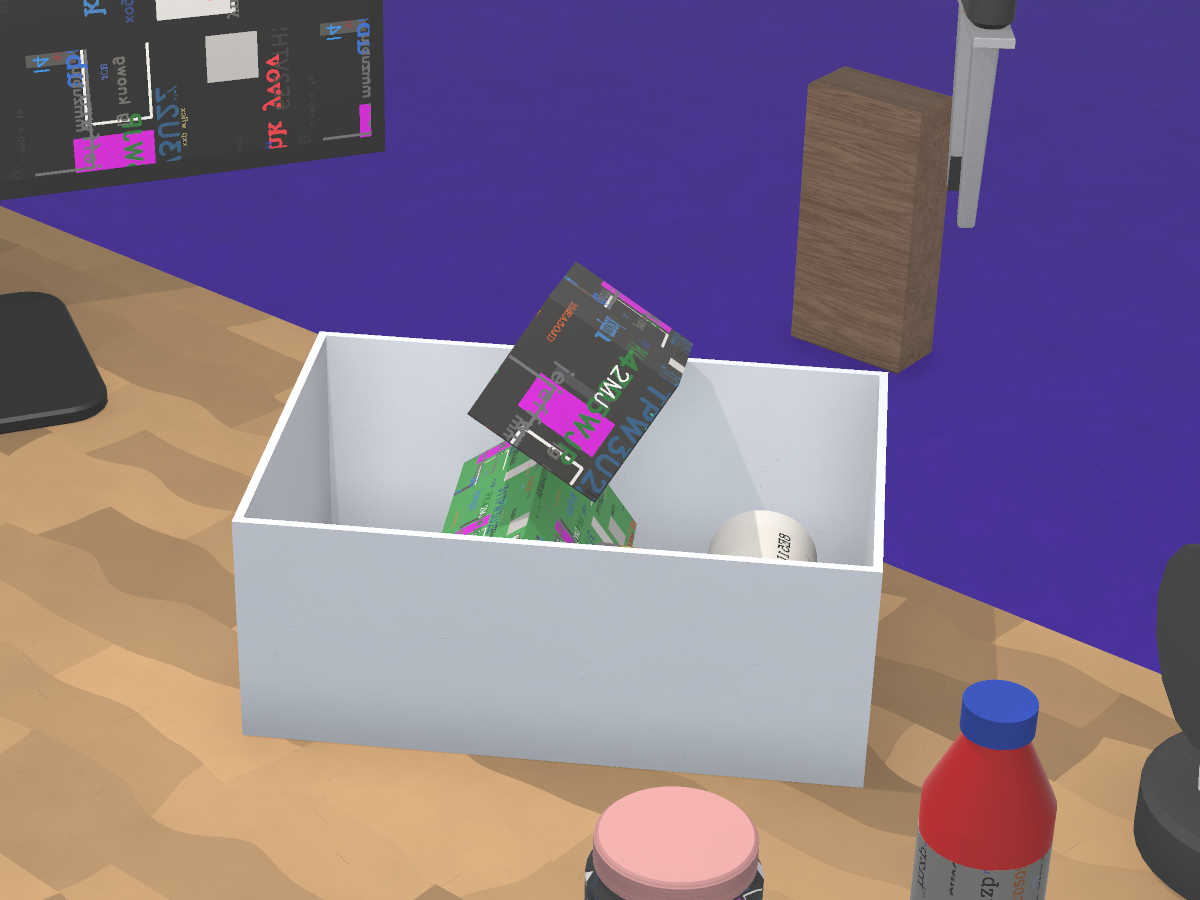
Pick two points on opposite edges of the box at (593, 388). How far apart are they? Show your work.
True span ~ 7.3 cm
Endpoints: (521, 337), (648, 426)
Span in the image = sqrt((648 - 521)**2 + (426 - 337)**2) = 155 px
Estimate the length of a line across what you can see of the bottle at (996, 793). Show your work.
True span ~ 5.3 cm
Endpoints: (922, 786), (1056, 800)
Span in the image = sqrt((1056 - 922)**2 + (800 - 786)**2) = 135 px
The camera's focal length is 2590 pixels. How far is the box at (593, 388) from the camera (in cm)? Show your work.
Depth = focal length * true span / span in the image = 2590 * 7.3 / 155 = 122.0 cm
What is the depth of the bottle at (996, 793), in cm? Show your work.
Depth = focal length * true span / span in the image = 2590 * 5.3 / 135 = 101.7 cm
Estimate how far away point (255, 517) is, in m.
1.228
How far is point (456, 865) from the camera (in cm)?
117.2
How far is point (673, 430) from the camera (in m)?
1.373
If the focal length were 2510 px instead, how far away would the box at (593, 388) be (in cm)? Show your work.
Depth = focal length * true span / span in the image = 2510 * 7.3 / 155 = 118.2 cm
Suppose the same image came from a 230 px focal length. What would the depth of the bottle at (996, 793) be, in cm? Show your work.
Depth = focal length * true span / span in the image = 230 * 5.3 / 135 = 9.0 cm
